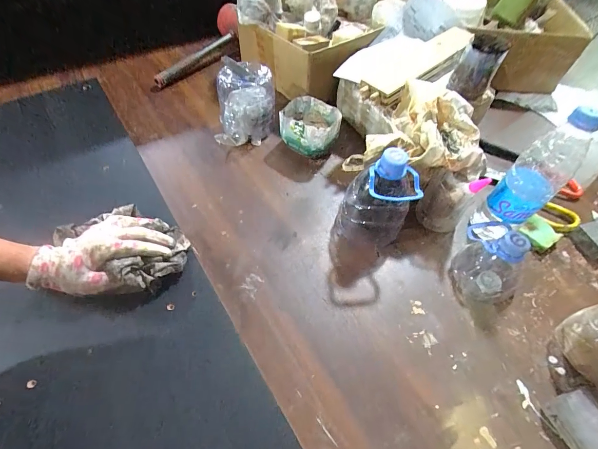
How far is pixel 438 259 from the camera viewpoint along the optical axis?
0.458 meters

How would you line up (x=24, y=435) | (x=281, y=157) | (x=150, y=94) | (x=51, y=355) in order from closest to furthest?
(x=24, y=435), (x=51, y=355), (x=281, y=157), (x=150, y=94)

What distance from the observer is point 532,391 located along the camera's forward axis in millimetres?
363

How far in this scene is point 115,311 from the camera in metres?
0.395

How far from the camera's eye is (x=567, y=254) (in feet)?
1.511

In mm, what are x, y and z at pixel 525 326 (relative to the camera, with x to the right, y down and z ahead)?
(290, 130, 405)

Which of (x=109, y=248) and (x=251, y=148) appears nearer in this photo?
(x=109, y=248)

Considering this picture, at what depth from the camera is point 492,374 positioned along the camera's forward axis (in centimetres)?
37.5

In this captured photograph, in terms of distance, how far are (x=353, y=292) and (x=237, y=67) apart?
0.411m

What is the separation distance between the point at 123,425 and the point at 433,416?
1.090ft

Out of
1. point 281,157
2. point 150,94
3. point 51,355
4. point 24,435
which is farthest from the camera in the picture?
point 150,94

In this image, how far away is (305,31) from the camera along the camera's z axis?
1.972 feet

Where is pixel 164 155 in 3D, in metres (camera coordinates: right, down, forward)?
(-0.244, -0.125, 0.573)

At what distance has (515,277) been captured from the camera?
406 millimetres

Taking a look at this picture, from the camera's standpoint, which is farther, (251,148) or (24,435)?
(251,148)

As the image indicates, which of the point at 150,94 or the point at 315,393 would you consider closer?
the point at 315,393

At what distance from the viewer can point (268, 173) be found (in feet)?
1.807

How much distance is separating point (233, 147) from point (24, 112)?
1.374 feet

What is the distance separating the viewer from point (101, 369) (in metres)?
0.357

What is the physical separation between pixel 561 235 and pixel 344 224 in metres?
0.322

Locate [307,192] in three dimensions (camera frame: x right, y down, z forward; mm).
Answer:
(14, -54, 529)

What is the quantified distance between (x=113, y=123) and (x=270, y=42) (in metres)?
0.337

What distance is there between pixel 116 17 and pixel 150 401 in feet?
2.274
